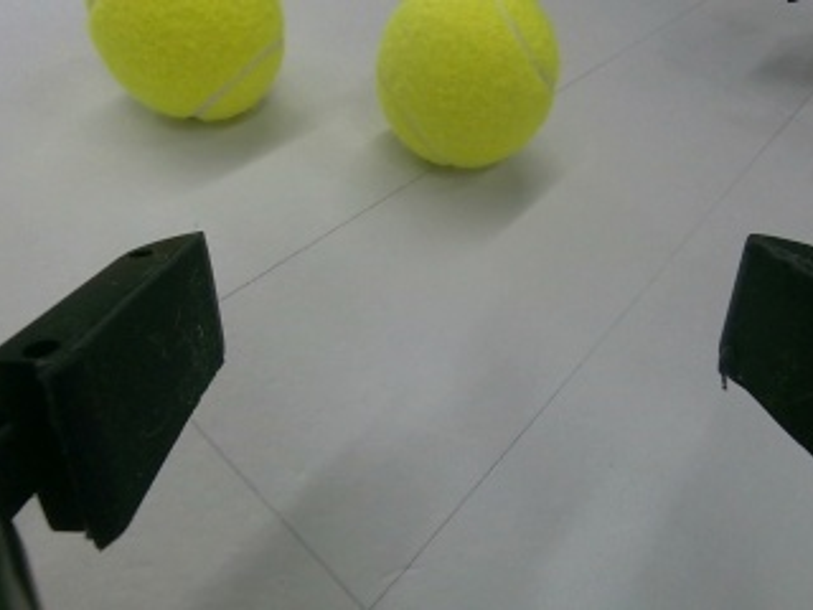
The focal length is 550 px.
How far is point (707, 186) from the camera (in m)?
0.24
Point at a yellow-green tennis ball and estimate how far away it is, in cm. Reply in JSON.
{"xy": [191, 52], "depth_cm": 17.9}
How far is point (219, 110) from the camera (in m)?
0.20
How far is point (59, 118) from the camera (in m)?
0.20
